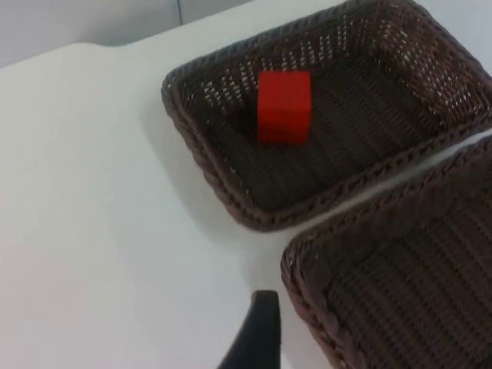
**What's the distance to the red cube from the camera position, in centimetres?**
43.6

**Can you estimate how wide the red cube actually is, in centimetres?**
4.8

